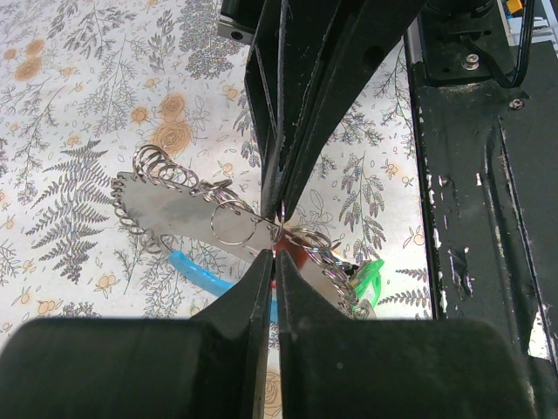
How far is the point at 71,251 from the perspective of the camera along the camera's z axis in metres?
0.314

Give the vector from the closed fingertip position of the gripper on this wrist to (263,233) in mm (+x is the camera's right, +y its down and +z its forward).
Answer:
(-5, -9, 14)

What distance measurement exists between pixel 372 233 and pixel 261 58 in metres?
0.162

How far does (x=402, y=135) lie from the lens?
0.960ft

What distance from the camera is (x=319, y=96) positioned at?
0.129 metres

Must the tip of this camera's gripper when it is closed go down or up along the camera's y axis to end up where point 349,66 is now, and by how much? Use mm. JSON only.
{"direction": "up", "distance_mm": 71}

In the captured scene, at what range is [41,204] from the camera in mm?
344

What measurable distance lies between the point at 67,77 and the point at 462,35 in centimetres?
44.7

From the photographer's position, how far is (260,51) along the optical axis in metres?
0.153

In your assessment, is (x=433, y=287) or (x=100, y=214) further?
(x=100, y=214)

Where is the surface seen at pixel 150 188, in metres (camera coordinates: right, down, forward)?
(-0.075, -0.015, 0.195)

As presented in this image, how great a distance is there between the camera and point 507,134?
270 mm

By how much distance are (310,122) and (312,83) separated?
1.5cm

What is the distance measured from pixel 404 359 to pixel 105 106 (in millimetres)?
430

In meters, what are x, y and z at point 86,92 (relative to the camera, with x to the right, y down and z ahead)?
(-0.231, -0.143, 0.398)

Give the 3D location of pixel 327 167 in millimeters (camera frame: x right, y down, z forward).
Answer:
(40, -41, 295)

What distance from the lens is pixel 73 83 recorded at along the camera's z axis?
410mm

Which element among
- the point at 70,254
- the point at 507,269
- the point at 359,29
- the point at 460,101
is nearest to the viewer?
the point at 359,29

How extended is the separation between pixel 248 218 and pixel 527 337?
0.198 metres

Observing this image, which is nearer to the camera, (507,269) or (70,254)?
(507,269)

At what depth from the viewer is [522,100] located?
0.907 ft

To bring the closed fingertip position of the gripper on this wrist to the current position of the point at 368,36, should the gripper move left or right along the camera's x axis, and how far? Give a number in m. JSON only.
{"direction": "right", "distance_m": 0.033}

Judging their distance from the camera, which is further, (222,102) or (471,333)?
(222,102)

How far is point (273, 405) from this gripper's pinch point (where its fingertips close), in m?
0.139

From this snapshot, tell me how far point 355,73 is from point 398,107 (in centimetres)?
20.3

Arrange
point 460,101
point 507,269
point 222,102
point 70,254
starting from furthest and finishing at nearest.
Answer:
point 222,102 → point 70,254 → point 460,101 → point 507,269

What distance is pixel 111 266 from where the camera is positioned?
0.299m
